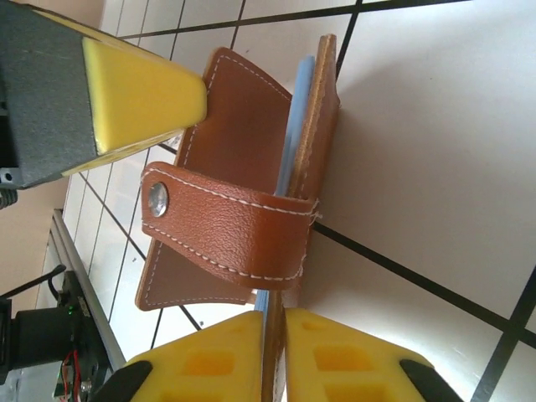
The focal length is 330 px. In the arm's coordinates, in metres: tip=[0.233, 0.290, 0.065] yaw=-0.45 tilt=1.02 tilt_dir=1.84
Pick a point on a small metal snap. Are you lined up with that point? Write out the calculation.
Small metal snap: at (159, 198)
Spot straight below the gripper: (377, 312)
Error right in the picture: about -0.010 m
Error up in the picture: about 0.034 m
Picture right, in the arm's axes = (cos(yaw), sin(yaw)) = (cos(-0.45), sin(-0.45)) = (0.900, -0.435)
Picture up, in the arm's axes = (-sin(yaw), cos(yaw)) = (0.435, 0.900)
Move = error right * picture right + error up * picture up = -0.010 * (0.900, -0.435) + 0.034 * (0.435, 0.900) = (0.006, 0.035) m
Target = tip + move = (0.233, 0.290) + (0.006, 0.035) = (0.239, 0.325) m
Distance to move = sqrt(0.006^2 + 0.035^2) = 0.036 m
Lined up (within 0.02 m)? 0.036 >= 0.02, so no
